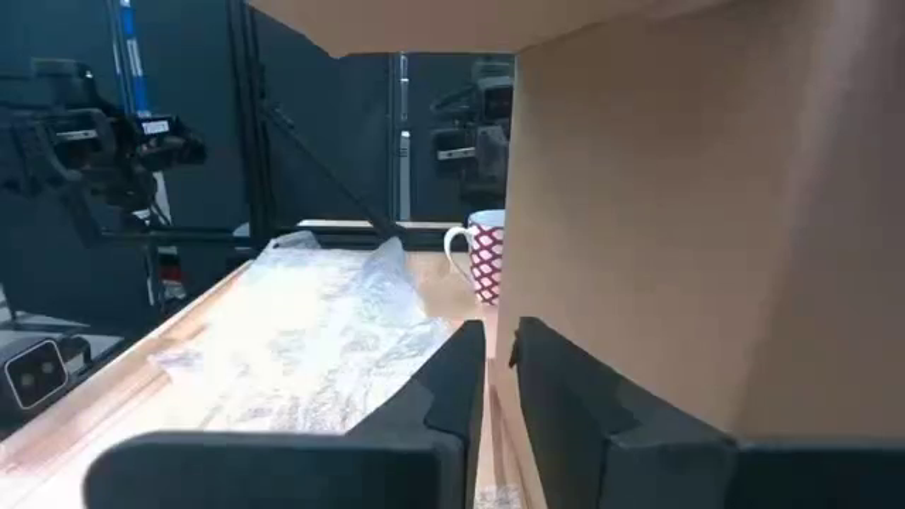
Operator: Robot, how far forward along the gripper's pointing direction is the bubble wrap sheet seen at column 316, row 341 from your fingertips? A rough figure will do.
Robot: About 33 centimetres.
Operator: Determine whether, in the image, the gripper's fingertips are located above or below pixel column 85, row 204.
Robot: The gripper's fingertips appear below pixel column 85, row 204 in the image.
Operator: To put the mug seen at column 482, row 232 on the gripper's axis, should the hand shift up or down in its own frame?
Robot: Move the gripper down.
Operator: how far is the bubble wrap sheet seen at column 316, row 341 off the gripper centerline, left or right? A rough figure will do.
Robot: I'd say 16 centimetres left.
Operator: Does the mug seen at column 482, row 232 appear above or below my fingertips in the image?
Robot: In the image, the mug seen at column 482, row 232 is above the fingertips.
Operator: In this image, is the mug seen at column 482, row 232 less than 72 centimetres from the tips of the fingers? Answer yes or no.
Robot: Yes
